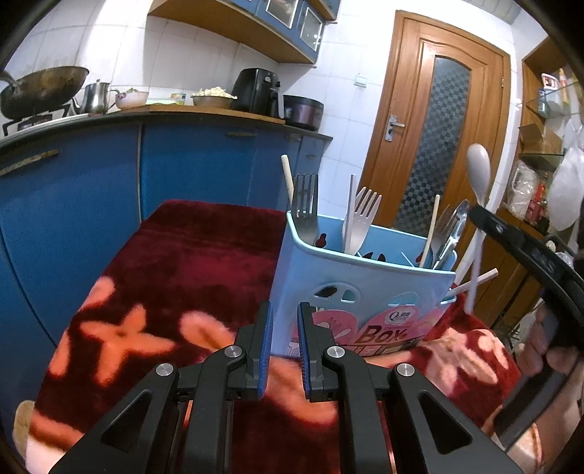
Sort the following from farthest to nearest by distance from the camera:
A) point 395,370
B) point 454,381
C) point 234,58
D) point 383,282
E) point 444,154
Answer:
point 444,154 → point 234,58 → point 454,381 → point 383,282 → point 395,370

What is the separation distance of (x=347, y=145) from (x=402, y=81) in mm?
607

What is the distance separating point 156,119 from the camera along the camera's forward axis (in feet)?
1.300

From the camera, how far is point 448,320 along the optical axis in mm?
277

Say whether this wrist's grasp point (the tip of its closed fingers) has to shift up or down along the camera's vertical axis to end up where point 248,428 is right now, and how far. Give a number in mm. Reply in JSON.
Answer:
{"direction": "down", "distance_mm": 89}

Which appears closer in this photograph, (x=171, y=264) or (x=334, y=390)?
(x=334, y=390)

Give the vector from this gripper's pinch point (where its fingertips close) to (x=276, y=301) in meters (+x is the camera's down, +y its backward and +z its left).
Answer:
(0.004, -0.036, 0.008)

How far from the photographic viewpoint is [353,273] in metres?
0.139

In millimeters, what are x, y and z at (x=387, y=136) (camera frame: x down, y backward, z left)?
(-708, -1180, -628)

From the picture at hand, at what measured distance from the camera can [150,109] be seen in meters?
0.351

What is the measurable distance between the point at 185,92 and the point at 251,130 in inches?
20.99

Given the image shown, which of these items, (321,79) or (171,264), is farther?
(321,79)

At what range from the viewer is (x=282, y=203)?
3.912 feet

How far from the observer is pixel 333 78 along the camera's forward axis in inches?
45.85

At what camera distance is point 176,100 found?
76.7 centimetres

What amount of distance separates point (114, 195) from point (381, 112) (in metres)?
1.432

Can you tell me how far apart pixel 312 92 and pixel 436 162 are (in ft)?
3.092

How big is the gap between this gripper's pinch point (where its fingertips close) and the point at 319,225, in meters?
0.083

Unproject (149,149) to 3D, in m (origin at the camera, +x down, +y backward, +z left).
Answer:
(-0.240, -0.426, 0.328)

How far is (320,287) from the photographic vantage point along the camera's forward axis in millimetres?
145

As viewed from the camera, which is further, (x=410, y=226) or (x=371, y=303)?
(x=410, y=226)

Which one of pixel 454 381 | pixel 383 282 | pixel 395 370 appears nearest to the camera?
pixel 395 370

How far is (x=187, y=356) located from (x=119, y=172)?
1.486 ft

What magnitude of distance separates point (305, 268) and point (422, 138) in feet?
4.695

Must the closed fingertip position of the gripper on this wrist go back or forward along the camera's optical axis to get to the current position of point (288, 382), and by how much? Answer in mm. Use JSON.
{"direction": "forward", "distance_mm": 29}

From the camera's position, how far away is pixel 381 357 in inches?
7.71

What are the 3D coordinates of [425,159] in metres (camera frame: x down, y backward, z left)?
(-0.558, -1.127, -0.856)
